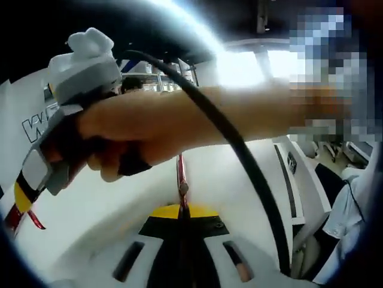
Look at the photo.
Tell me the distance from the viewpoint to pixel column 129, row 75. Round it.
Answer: Approx. 233 cm
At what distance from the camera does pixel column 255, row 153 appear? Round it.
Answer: Approx. 20 cm
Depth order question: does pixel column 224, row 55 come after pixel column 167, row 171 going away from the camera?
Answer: Yes
